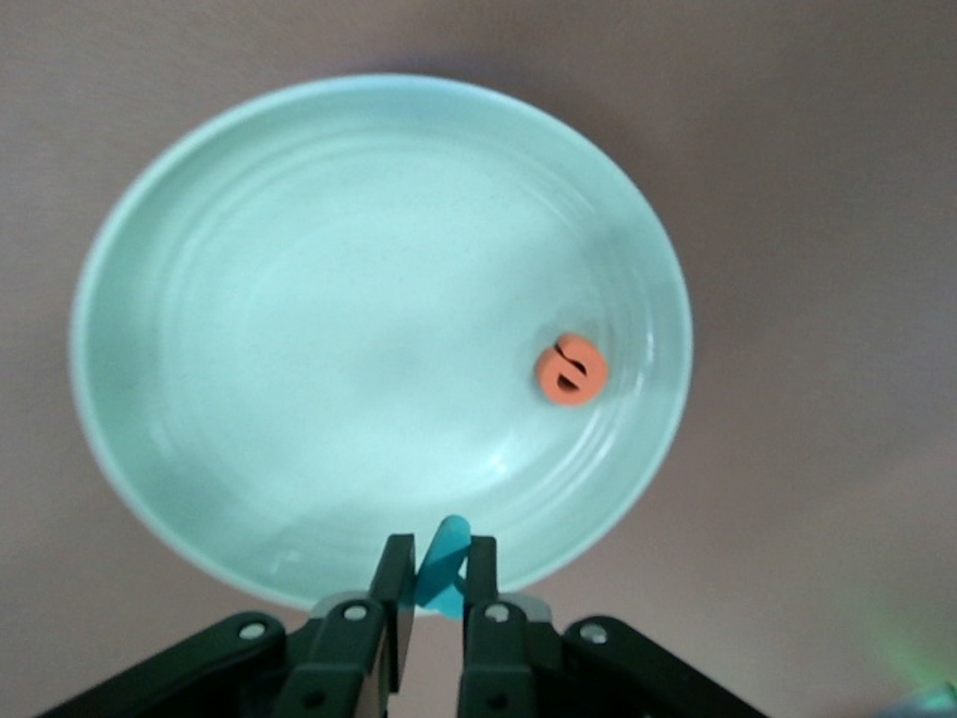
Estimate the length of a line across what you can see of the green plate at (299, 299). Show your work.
Real size ≈ 19.2 cm
Opposite edges: (71, 364), (689, 311)
Apparent size = √((689 − 71)² + (364 − 311)²) = 620 px
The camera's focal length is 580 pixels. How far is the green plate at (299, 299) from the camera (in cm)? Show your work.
Depth = focal length × real size ÷ apparent size = 580 × 19.2 ÷ 620 = 18.0 cm
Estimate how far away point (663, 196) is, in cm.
19.9
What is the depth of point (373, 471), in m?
0.232
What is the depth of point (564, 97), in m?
0.180
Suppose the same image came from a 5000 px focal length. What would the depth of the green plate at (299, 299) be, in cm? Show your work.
Depth = focal length × real size ÷ apparent size = 5000 × 19.2 ÷ 620 = 154.8 cm
